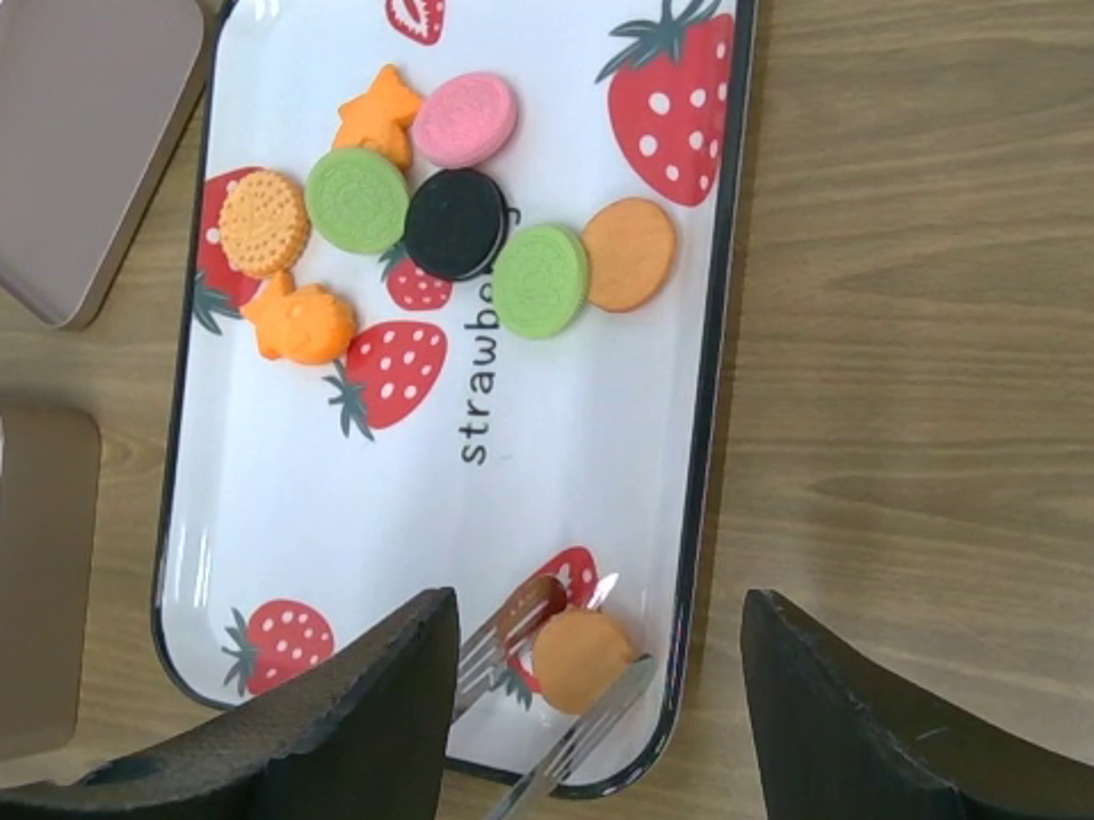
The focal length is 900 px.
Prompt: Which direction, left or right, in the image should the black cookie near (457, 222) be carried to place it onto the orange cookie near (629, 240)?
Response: right

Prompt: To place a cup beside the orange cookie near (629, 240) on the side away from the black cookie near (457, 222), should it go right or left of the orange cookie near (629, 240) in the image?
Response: right

